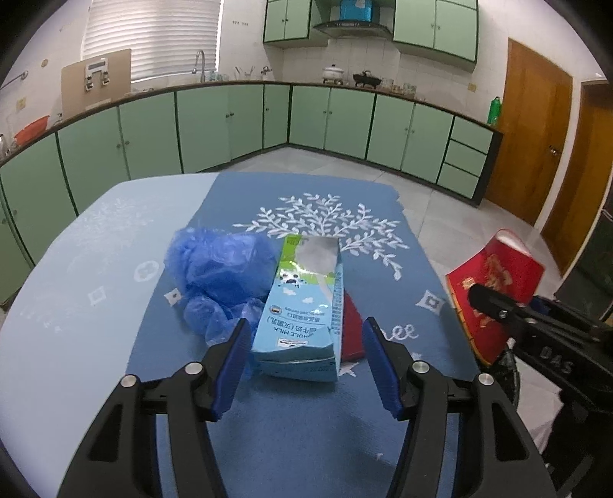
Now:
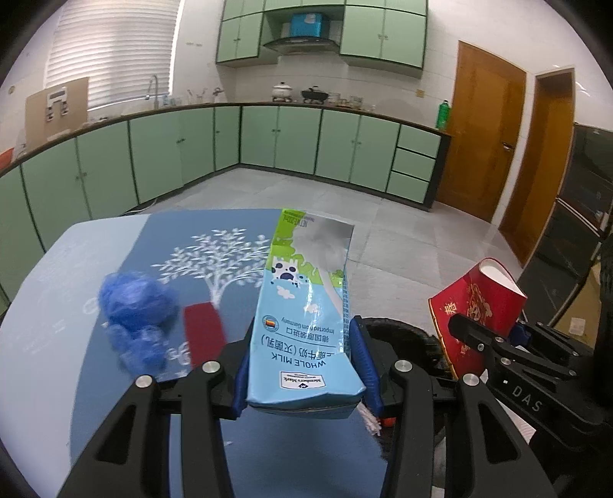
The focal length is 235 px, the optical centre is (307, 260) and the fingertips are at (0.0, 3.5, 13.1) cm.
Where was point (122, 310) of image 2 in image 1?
[217, 273]
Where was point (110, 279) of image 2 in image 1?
[186, 235]
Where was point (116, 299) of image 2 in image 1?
[208, 258]
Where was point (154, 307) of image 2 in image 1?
[267, 273]
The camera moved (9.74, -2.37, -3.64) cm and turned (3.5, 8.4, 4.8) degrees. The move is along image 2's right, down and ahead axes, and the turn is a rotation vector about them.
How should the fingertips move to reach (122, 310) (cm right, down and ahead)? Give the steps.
In image 1: (217, 273)
Lens distortion: too large to triangulate
Estimated depth ~ 16.3 cm
Right of the camera ~ -17.0 cm
Down from the camera ~ 4.5 cm
Offset = (right, down, depth) - fingertips = (-17.0, 4.5, 16.3) - (0.0, 3.5, 13.1) = (-17.0, 1.0, 3.2) cm
Between the fingers? no
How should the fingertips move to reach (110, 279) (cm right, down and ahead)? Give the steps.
In image 1: (186, 235)
Lens distortion: too large to triangulate
Estimated depth ~ 19.2 cm
Right of the camera ~ -21.7 cm
Down from the camera ~ 2.1 cm
Offset = (right, down, depth) - fingertips = (-21.7, 2.1, 19.2) - (0.0, 3.5, 13.1) = (-21.7, -1.4, 6.1) cm
Between the fingers? no
